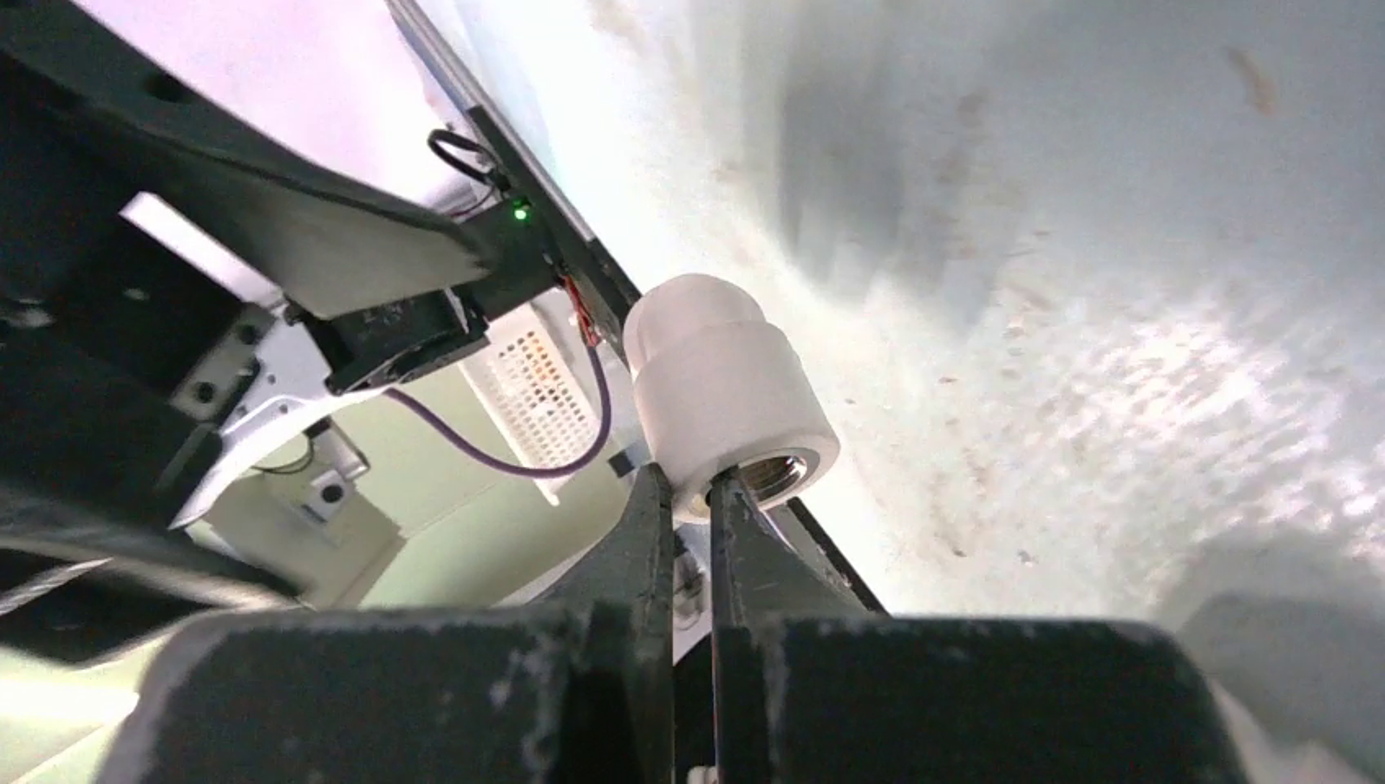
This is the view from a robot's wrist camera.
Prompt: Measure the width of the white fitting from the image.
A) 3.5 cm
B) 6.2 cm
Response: A

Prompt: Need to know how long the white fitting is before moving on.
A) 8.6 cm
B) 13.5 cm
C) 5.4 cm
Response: C

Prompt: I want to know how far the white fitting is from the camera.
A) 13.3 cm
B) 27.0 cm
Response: A

